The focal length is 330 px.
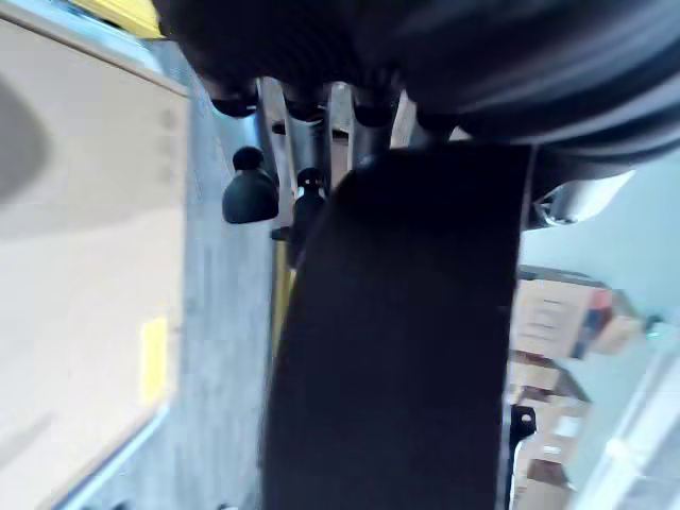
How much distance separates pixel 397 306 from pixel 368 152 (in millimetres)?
54

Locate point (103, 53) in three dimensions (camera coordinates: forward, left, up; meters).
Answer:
(0.286, 0.211, 0.190)

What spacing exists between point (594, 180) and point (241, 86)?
89 millimetres

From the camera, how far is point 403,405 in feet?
0.206

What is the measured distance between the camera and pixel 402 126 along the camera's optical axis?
8.4cm

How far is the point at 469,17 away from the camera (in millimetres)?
51

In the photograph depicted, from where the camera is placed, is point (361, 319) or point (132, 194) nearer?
point (361, 319)

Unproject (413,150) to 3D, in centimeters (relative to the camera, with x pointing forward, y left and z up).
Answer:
(7.3, -1.4, 2.7)

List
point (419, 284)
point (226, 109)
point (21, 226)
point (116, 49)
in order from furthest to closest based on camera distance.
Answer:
point (116, 49) > point (21, 226) > point (226, 109) > point (419, 284)

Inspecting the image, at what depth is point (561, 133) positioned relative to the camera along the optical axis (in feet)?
0.207

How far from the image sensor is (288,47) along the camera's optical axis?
63 millimetres

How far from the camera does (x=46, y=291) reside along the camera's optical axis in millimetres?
264

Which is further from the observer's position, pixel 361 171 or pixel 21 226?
pixel 21 226

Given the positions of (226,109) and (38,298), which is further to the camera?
(38,298)

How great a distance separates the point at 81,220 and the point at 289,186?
0.252 meters

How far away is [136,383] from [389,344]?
1.352 ft

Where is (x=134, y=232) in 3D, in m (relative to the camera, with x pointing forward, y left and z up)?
(0.338, 0.216, 0.042)

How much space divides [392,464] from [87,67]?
359mm

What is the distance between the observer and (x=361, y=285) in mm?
68

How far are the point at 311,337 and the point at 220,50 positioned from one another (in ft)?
0.207

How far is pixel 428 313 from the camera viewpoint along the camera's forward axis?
0.207 feet

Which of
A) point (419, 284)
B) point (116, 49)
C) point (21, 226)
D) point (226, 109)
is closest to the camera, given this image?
point (419, 284)

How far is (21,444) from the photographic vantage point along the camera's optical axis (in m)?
0.265
